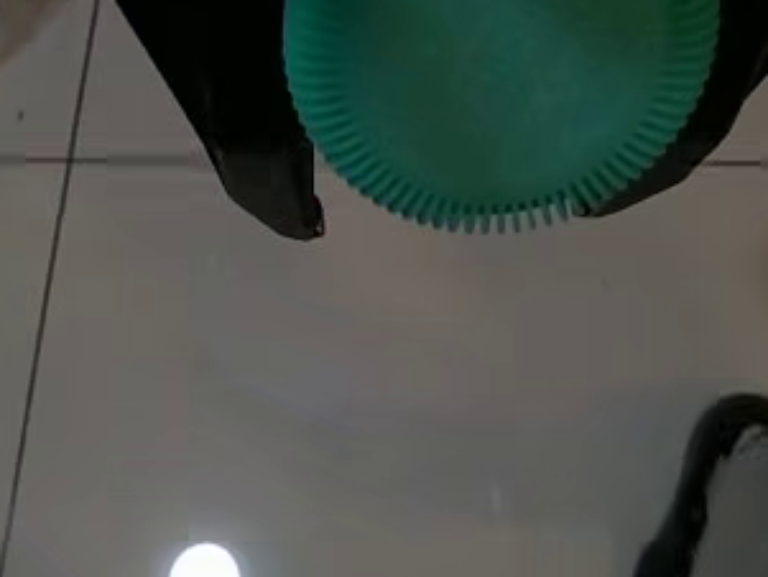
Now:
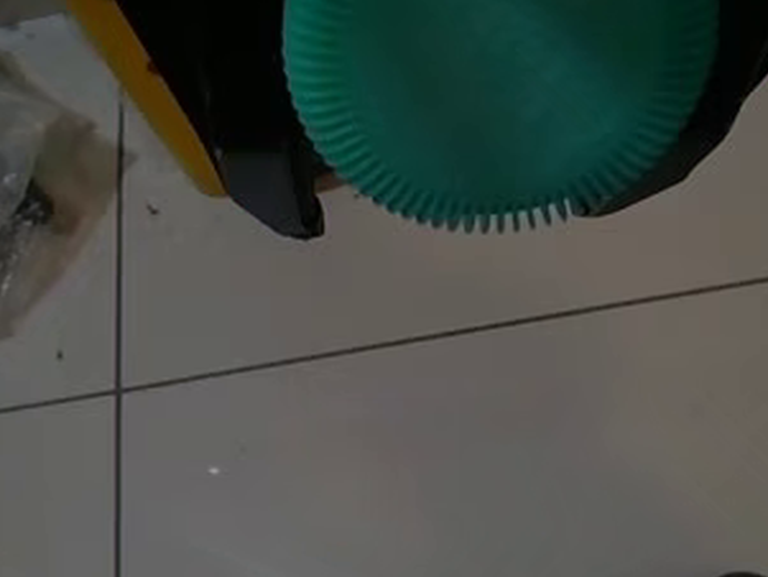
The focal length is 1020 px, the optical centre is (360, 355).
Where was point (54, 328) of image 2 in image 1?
[20, 87]
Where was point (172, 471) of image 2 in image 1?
[108, 245]
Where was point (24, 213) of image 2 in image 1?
out of view
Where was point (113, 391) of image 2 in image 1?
[66, 159]
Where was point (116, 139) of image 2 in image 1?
out of view
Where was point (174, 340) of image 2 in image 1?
[133, 120]
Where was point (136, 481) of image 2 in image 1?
[73, 248]
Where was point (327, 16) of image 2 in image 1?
on the gripper
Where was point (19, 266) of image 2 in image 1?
out of view
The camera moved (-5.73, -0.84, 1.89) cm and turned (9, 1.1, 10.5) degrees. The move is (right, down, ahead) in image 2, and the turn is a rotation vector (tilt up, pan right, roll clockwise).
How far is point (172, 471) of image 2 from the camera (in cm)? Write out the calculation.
Same point in image 1: (108, 245)
Lens distortion: small
Corrected for the turn = (108, 245) rotated by (-9, -1.1, -10.5) degrees = (86, 454)
Parallax in x = 86 - 172 = -86 px
Pixels from centre = 86 - 360 = -274 px
Depth = (focal length · move right - pixels from centre · move ahead) / parallax = (1020 · (-5.73) - (-274) · 1.89) / (-86) = (-5844.6 - (-517.86)) / (-86) = -5326.74 / (-86) = 61.9 cm
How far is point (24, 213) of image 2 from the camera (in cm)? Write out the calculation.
Same point in image 1: out of view, so can't triangulate
Estimated depth ≈ 64.5 cm
